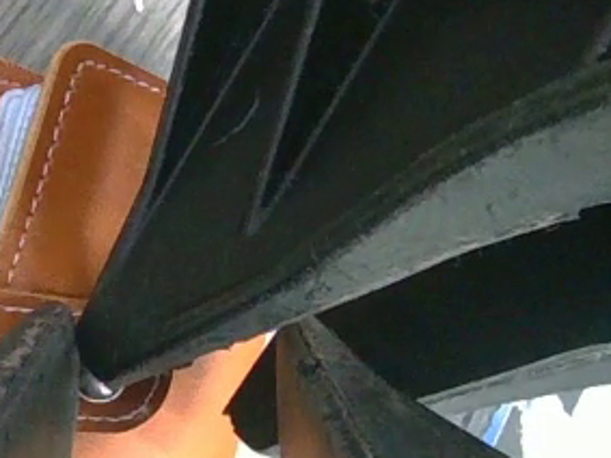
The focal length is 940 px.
> I need the actual distance from the surface at (501,279) to the surface at (173,271), not the on-screen one. Use a full sentence.
The distance from the surface at (501,279) to the surface at (173,271) is 1.9 inches.
> Is the surface at (378,214) more in the foreground than the surface at (173,271)?
Yes.
> Looking at this photo, what's the depth of the surface at (232,290)? Use a full sentence.
Relative to the camera, the surface at (232,290) sits at a depth of 4.7 inches.
> How far from the camera would you say the surface at (501,279) is? Use a full sentence.
The distance between the camera and the surface at (501,279) comes out to 5.6 inches.
> what depth is the surface at (52,348) at
Tell me briefly.
The depth of the surface at (52,348) is 4.8 inches.
> How far away does the surface at (57,346) sit from the point where this was shot? Use a full sentence.
The surface at (57,346) lies at roughly 5.0 inches from the camera.
